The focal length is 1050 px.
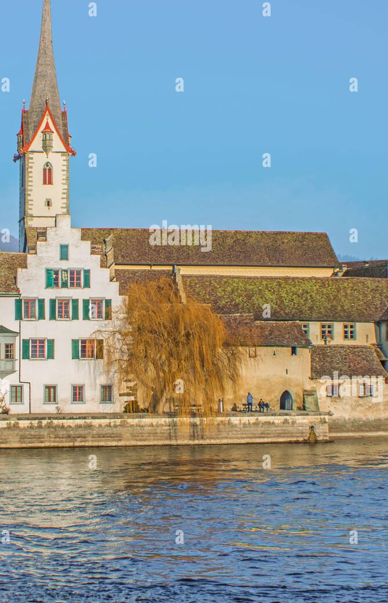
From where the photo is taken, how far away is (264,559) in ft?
109

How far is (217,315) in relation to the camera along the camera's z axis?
230 ft

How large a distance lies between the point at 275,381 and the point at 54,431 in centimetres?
1617

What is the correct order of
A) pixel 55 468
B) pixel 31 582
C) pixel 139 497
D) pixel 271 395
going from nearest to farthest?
1. pixel 31 582
2. pixel 139 497
3. pixel 55 468
4. pixel 271 395

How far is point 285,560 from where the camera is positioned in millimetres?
32979

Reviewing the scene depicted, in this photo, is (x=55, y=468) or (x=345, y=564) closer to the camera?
(x=345, y=564)

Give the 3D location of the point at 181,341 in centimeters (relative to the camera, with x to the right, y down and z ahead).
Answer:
(-77, 244, 6381)

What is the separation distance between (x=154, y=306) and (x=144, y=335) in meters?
2.14

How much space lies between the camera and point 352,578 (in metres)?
30.9

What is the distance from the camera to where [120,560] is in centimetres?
3263

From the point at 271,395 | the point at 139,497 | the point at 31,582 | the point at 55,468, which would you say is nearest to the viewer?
the point at 31,582

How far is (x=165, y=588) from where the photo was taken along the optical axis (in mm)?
29300

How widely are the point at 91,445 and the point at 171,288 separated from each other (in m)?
13.6

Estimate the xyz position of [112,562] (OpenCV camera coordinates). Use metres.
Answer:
(-2.47, 7.95, 32.28)

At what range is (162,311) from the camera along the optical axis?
64419 mm

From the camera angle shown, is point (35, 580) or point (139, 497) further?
point (139, 497)

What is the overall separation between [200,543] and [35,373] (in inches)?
1223

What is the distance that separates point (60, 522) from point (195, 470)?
540 inches

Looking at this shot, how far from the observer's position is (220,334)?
64581 millimetres

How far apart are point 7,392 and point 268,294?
24.1 meters

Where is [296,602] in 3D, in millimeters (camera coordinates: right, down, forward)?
(2698, 7904, 28000)

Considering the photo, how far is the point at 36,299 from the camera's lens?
65.0 metres

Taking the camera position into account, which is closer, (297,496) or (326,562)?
(326,562)
